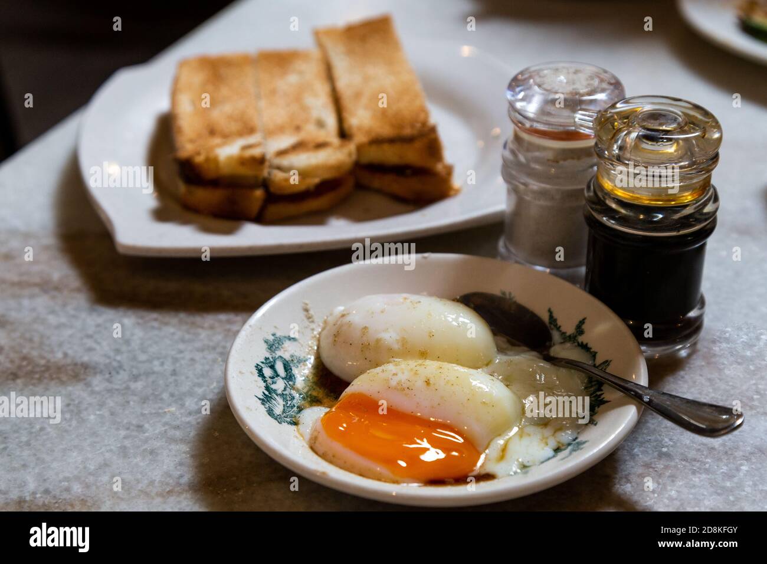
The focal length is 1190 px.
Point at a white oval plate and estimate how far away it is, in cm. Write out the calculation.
Location: (357, 219)
Edges: (87, 182), (501, 148)
Span in pixels = √((501 − 87)² + (182 − 148)²) = 415 px
True span ≈ 21.5 cm
Distance = focal length × true span ÷ span in pixels = 1190 × 21.5 ÷ 415 = 61.7 cm
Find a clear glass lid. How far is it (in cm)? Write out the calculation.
Location: (656, 150)
Edges: (595, 145), (717, 154)
Span in pixels = √((717 − 595)² + (154 − 145)²) = 122 px
True span ≈ 4.6 cm
Distance = focal length × true span ÷ span in pixels = 1190 × 4.6 ÷ 122 = 44.9 cm
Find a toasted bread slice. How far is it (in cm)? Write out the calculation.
Location: (385, 111)
Edges: (348, 25), (423, 200)
Span in pixels = √((423 − 348)² + (200 − 25)²) = 190 px
True span ≈ 10.1 cm
Distance = focal length × true span ÷ span in pixels = 1190 × 10.1 ÷ 190 = 63.3 cm
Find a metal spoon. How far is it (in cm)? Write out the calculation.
Location: (541, 342)
Edges: (460, 296), (729, 432)
Span in pixels = √((729 − 460)² + (432 − 296)²) = 301 px
True span ≈ 11.0 cm
Distance = focal length × true span ÷ span in pixels = 1190 × 11.0 ÷ 301 = 43.5 cm
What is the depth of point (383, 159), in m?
0.60
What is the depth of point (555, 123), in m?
0.48
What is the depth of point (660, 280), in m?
0.46
